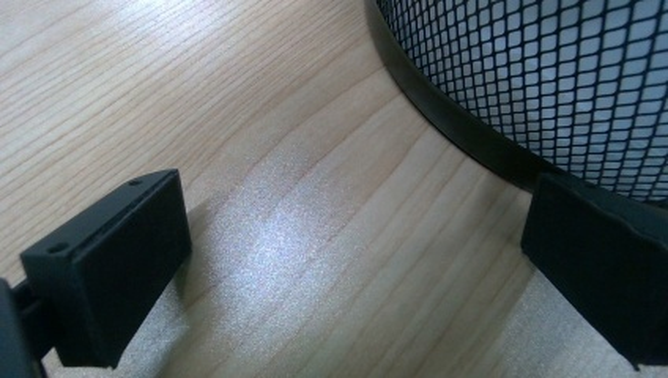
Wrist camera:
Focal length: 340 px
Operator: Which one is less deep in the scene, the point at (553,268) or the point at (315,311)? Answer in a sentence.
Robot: The nearer to the camera, of the point at (553,268) and the point at (315,311), is the point at (553,268).
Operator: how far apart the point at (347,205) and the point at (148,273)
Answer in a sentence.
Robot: Measured point to point, the point at (347,205) and the point at (148,273) are 6.7 centimeters apart.
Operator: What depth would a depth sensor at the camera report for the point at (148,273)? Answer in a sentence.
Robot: Along the camera's viewing axis, the point at (148,273) is 7.4 centimeters out.
